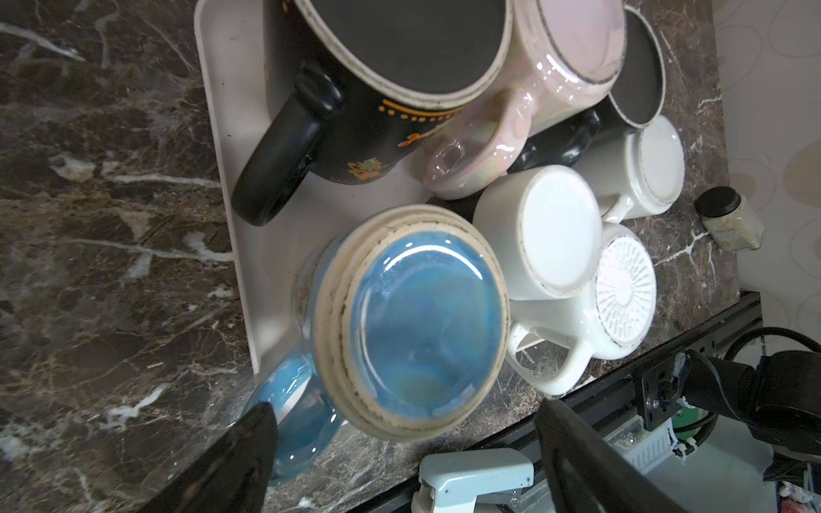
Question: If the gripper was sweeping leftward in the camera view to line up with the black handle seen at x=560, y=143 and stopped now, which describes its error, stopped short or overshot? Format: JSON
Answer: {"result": "overshot"}

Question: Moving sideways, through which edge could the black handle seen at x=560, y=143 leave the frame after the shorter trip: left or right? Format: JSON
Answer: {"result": "right"}

